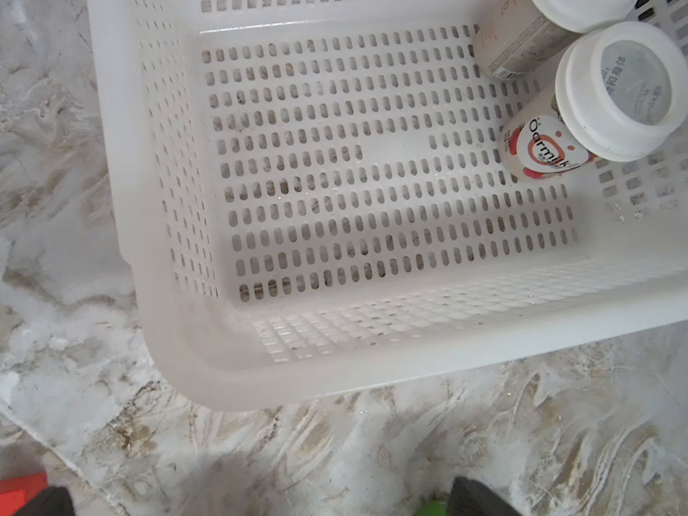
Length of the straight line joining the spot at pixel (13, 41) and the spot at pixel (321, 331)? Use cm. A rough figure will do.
Straight line: 27 centimeters.
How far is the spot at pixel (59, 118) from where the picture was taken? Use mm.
The camera is 228 millimeters from the spot at pixel (59, 118).
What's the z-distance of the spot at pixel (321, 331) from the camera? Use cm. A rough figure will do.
It's about 20 centimeters away.
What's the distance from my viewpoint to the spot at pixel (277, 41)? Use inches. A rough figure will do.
Approximately 11 inches.
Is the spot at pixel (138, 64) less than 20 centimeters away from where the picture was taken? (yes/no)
yes
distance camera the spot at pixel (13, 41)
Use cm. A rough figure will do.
Looks like 23 centimeters.
